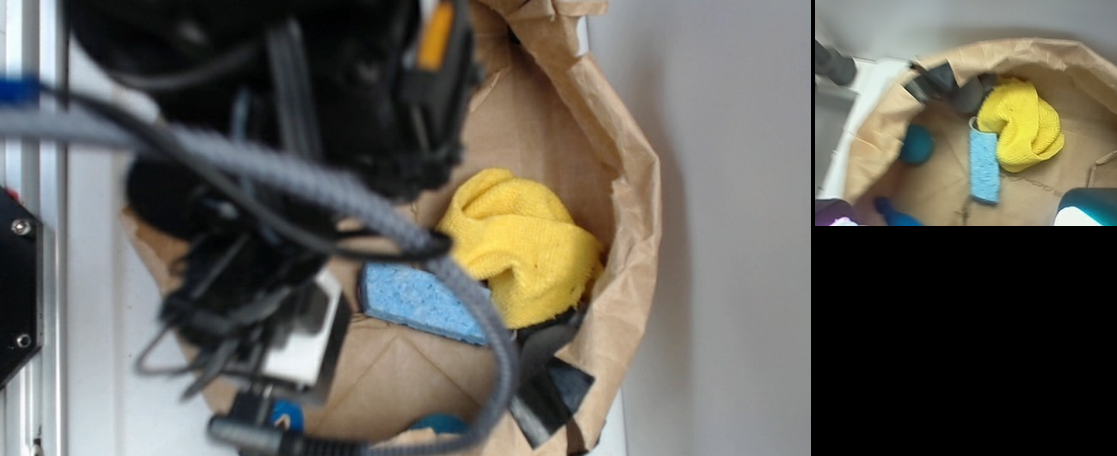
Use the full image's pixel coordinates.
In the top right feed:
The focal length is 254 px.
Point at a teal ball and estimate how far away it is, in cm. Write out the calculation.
Location: (917, 143)
Opposite edges: (912, 164), (924, 126)
Size in pixels = √((924 − 912)² + (164 − 126)²) = 40 px
Actual size ≈ 4.0 cm
Depth = focal length × actual size / size in pixels = 254 × 4.0 / 40 = 25.4 cm
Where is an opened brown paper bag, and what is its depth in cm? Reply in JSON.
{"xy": [1110, 84], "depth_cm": 18.3}
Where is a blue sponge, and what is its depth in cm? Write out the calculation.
Location: (985, 165)
Opposite edges: (983, 133), (985, 203)
Size in pixels = √((985 − 983)² + (203 − 133)²) = 70 px
Actual size ≈ 6.6 cm
Depth = focal length × actual size / size in pixels = 254 × 6.6 / 70 = 23.9 cm
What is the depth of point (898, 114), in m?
0.19
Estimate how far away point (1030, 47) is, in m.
0.19
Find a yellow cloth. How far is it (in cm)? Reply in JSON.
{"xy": [1022, 122], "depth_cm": 23.1}
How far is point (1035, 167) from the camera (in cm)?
25.4
